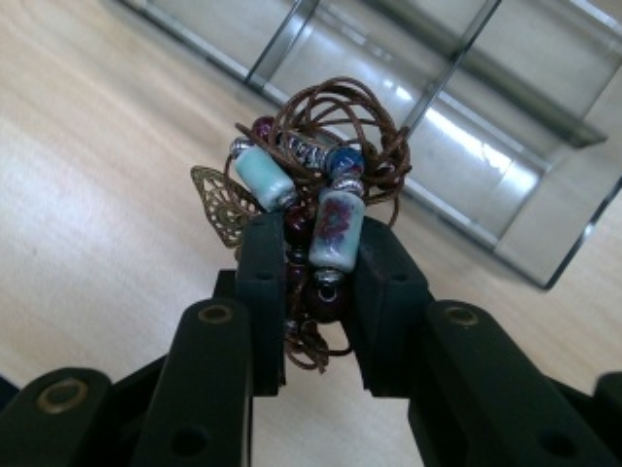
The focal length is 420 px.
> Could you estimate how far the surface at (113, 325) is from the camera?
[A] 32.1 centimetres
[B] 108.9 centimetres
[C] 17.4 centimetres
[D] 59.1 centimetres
C
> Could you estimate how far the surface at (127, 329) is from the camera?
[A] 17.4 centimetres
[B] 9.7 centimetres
A
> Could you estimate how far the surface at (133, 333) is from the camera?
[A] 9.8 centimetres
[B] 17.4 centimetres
B
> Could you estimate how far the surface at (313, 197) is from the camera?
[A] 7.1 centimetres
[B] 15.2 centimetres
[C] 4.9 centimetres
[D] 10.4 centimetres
D
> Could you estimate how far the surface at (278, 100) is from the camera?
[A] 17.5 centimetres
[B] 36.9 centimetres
A
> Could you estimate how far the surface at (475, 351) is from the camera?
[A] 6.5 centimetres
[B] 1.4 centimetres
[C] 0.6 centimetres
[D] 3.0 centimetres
A
